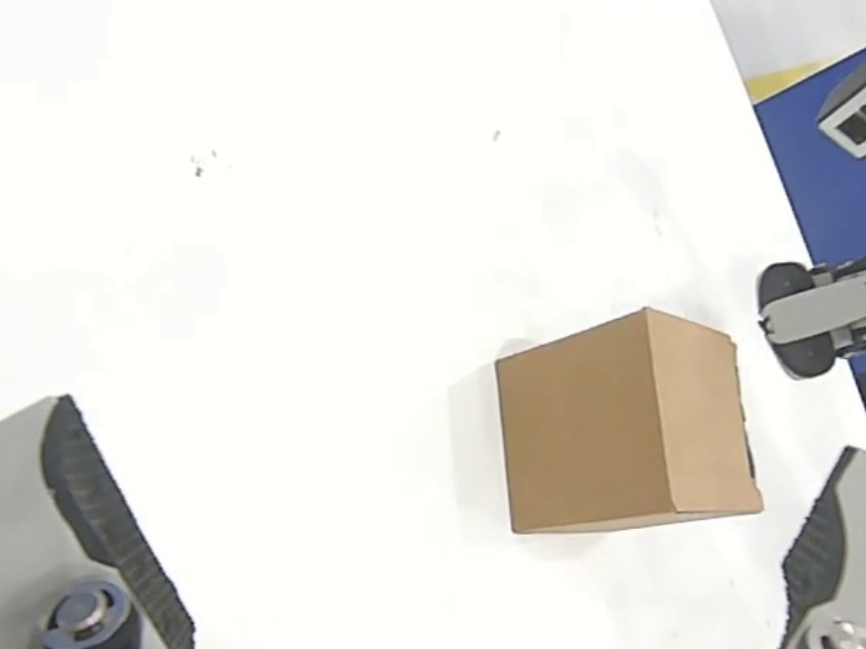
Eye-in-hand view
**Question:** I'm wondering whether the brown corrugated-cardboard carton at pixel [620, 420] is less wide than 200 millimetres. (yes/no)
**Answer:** Yes

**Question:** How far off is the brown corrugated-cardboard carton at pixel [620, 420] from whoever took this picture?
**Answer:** ~27.6 centimetres

